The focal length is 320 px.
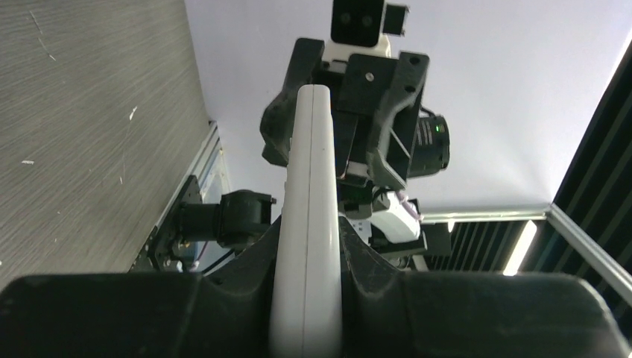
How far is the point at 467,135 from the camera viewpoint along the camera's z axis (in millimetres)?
807

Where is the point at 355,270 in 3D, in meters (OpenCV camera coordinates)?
(0.010, 0.023, 0.082)

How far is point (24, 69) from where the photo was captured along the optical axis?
0.821 feet

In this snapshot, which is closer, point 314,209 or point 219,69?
point 314,209

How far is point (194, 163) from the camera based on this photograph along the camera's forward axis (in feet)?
2.024

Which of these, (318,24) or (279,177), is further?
(279,177)

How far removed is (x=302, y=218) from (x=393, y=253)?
20.31 inches

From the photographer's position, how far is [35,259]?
255 mm

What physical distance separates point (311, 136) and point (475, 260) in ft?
13.693

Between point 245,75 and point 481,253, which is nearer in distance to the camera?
point 245,75

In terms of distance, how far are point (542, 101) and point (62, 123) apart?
3.026 feet

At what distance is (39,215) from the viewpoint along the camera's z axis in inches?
10.24

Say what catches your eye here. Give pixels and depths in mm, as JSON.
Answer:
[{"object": "remote control", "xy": [309, 186], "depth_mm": 99}]

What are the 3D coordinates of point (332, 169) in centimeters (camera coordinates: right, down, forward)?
(0.6, -0.3, 11.0)

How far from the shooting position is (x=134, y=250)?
0.400 meters

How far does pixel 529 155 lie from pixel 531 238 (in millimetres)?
2486

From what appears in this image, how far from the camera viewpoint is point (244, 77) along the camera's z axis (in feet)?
2.292

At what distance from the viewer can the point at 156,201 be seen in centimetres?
45.9
